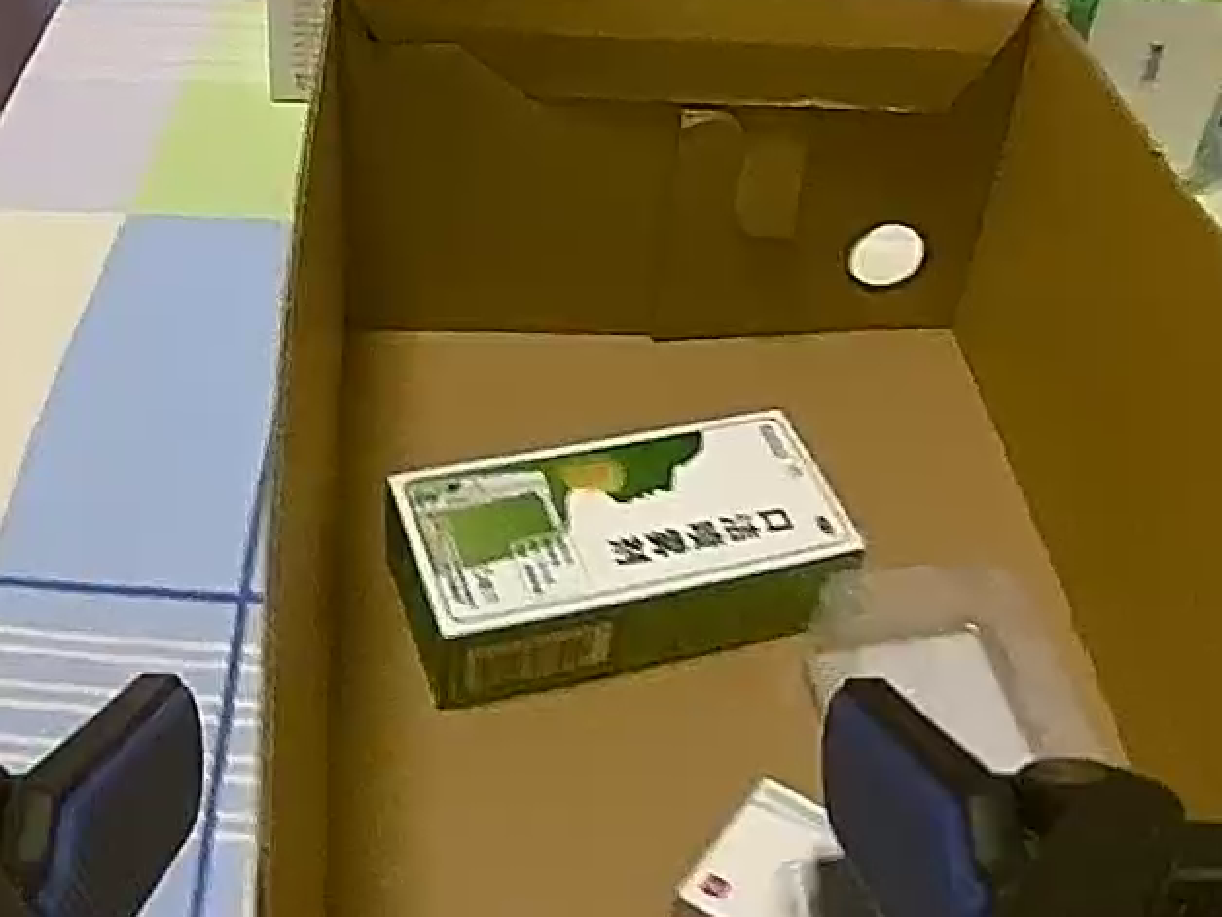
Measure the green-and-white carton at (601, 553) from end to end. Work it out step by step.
True size ~ 11.8 cm
Edges: (401, 596), (837, 504)
Size in the image = sqrt((837 - 401)**2 + (596 - 504)**2) = 446 px
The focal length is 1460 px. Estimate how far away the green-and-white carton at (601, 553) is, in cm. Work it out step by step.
Depth = focal length * true size / size in the image = 1460 * 11.8 / 446 = 38.6 cm
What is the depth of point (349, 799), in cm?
33.9
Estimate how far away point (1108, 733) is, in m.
0.360
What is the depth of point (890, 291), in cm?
47.5
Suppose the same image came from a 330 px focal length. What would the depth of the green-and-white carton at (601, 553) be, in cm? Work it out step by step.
Depth = focal length * true size / size in the image = 330 * 11.8 / 446 = 8.7 cm
